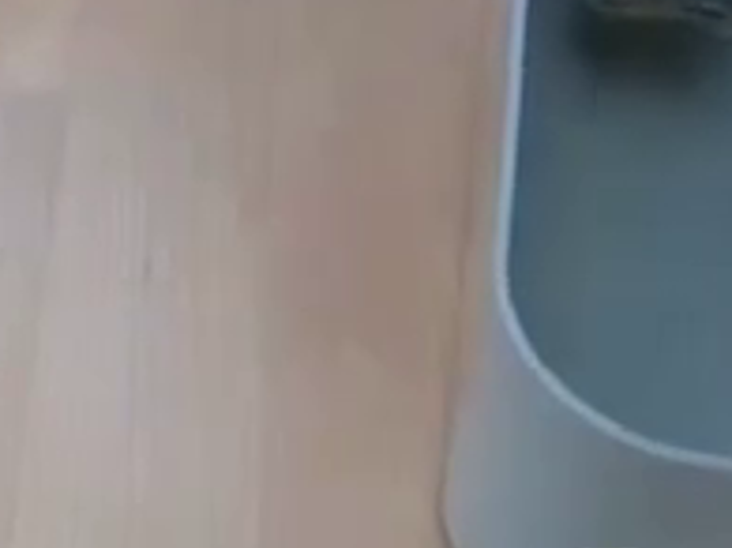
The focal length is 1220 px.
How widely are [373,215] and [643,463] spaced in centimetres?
12.7

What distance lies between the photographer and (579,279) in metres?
0.263

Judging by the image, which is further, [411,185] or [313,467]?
[411,185]

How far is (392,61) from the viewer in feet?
0.970

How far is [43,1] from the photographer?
296 millimetres

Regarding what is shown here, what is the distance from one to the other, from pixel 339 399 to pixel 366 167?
5.9cm

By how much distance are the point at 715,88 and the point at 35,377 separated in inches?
6.51

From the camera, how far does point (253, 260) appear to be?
258 millimetres

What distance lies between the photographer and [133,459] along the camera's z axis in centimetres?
22.8

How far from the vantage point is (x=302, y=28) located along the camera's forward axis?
29.9 centimetres

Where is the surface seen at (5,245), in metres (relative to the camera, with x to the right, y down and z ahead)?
(-0.077, -0.006, 0.253)

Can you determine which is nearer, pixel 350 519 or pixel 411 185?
pixel 350 519

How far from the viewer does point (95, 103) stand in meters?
0.279

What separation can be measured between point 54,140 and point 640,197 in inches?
5.03

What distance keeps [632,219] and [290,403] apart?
0.279 feet

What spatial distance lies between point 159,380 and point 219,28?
9.9cm

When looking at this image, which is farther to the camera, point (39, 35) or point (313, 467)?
point (39, 35)

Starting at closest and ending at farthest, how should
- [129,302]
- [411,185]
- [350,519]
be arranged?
[350,519] → [129,302] → [411,185]

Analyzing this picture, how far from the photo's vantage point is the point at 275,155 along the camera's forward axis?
10.84 inches

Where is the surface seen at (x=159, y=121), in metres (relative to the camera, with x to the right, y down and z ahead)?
(-0.048, -0.035, 0.278)

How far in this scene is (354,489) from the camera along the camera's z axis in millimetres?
231

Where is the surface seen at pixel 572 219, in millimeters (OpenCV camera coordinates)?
(42, -11, 272)

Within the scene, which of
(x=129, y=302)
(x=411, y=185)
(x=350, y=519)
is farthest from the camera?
(x=411, y=185)
